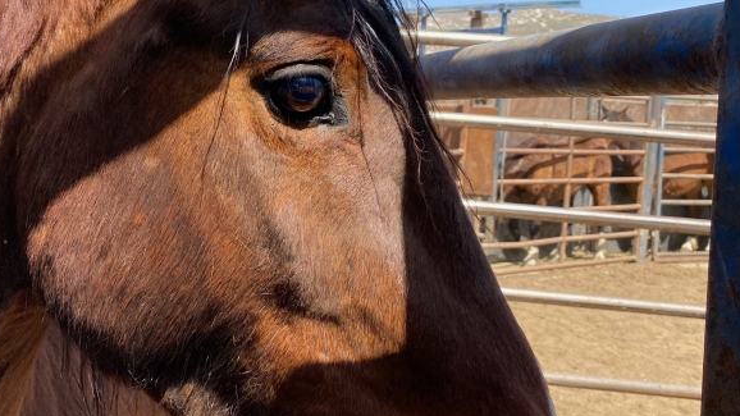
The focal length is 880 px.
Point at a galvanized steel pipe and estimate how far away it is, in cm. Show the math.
Position in the image: (590, 60)
Edges: (426, 78), (716, 48)
Apparent size = sqrt((716 - 426)^2 + (78 - 48)^2) = 292 px
Real size: about 40.0 cm
Distance from the camera = focal length * real size / apparent size = 880 * 40.0 / 292 = 120.5 cm
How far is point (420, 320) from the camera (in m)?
1.182
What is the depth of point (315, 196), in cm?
118.9
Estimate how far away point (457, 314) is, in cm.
119.3
